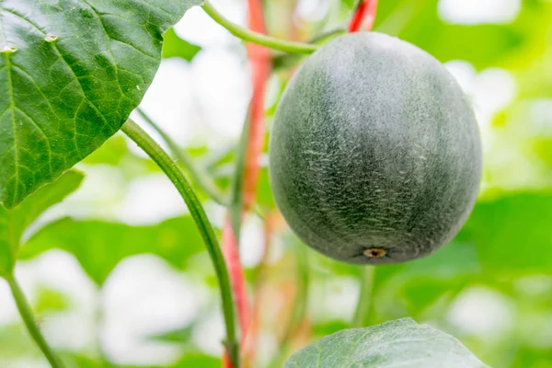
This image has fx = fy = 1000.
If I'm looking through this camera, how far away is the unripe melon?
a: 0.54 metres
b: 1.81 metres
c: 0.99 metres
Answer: a: 0.54 metres
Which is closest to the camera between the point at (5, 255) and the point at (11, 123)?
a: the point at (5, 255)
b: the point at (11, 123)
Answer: b: the point at (11, 123)
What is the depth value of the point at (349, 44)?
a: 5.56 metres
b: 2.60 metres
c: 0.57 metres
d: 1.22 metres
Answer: c: 0.57 metres
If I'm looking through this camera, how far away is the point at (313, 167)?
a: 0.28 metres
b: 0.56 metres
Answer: b: 0.56 metres
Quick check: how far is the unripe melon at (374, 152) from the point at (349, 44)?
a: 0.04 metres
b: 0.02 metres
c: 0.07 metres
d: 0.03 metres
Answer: c: 0.07 metres
